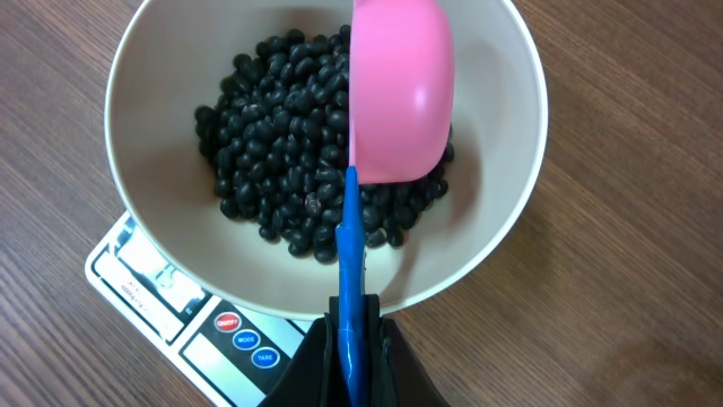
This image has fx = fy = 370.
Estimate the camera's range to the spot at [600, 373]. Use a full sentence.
The spot at [600, 373] sits 0.216 metres from the camera.

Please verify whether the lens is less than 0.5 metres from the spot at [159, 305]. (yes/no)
yes

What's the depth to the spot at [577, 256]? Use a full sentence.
Relative to the camera, the spot at [577, 256] sits at a depth of 0.229 metres.

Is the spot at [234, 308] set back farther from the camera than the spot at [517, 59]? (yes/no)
yes

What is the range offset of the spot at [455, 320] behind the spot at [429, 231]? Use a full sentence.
The offset in depth of the spot at [455, 320] relative to the spot at [429, 231] is 0.042 metres.

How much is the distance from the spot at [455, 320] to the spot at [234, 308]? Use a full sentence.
The direct distance between the spot at [455, 320] and the spot at [234, 308] works out to 0.130 metres.

